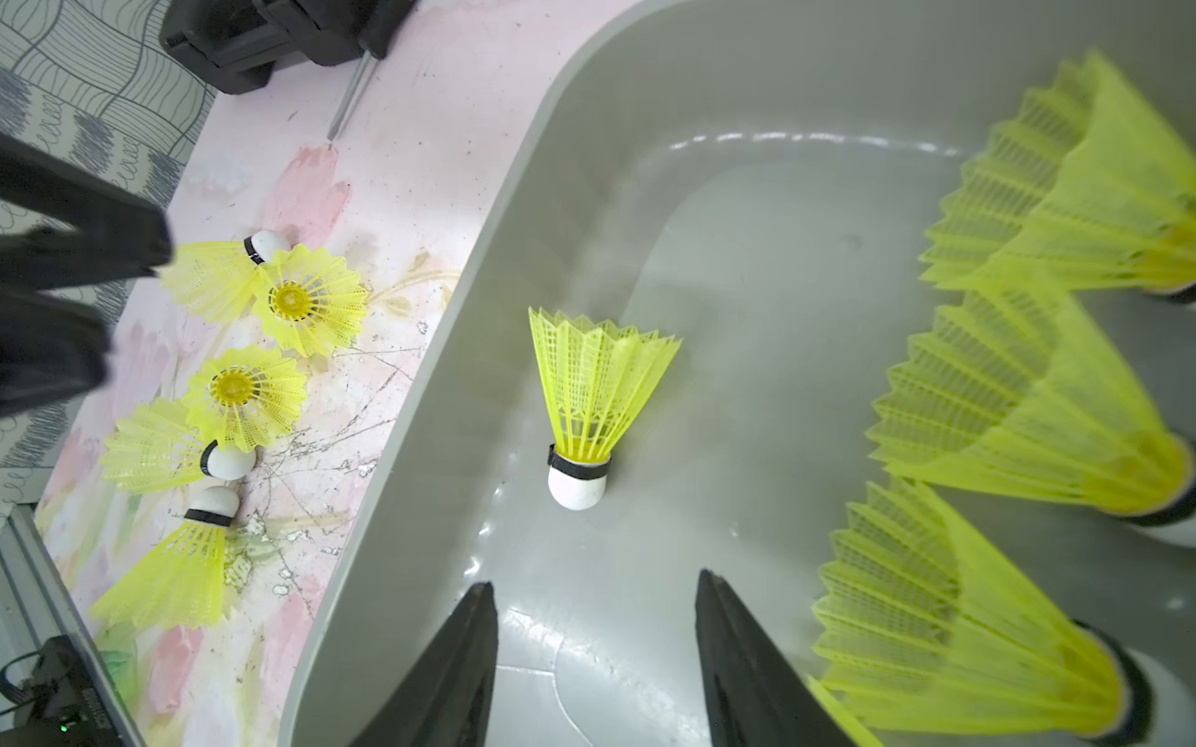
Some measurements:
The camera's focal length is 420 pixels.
the spot where the near-end shuttlecock seen at (246, 393) is: what camera-relative move (left/right, up/down, forward/back) gets the neon-yellow shuttlecock seen at (309, 307) there? (in cm) -> 6.3 cm left, 5.7 cm down, 2.4 cm forward
Is the near-end shuttlecock seen at (246, 393) narrow enough to fit between gripper fingers opened all the way to 5 cm? -> No
Does the neon-yellow shuttlecock seen at (309, 307) have a width larger than 3 cm? -> Yes
